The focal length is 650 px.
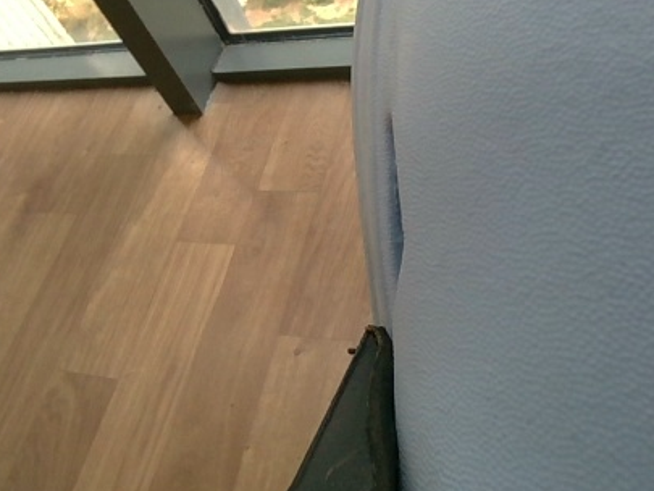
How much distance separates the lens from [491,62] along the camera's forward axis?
67 mm

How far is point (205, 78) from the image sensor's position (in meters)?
1.183

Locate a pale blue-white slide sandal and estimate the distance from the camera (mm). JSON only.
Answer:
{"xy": [603, 218], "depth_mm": 61}

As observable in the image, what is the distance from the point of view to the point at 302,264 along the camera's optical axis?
93.6 cm

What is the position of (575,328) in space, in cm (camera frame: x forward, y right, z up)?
(6.3, 2.5, -0.8)

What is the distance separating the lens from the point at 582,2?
6.1 cm

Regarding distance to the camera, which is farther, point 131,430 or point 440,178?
point 131,430

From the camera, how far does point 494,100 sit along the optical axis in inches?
2.62

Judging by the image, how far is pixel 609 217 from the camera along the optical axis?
6.1cm

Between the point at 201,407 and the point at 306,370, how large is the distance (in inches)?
5.80

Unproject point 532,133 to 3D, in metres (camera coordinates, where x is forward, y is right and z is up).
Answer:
(0.064, 0.021, 0.011)

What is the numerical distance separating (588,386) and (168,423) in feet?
2.802

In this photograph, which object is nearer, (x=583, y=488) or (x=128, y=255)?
(x=583, y=488)

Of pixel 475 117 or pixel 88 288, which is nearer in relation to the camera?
pixel 475 117

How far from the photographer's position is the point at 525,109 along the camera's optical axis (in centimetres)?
6.4

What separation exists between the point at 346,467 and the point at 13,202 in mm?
1275

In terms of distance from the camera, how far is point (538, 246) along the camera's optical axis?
65 mm

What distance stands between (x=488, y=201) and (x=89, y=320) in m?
1.010
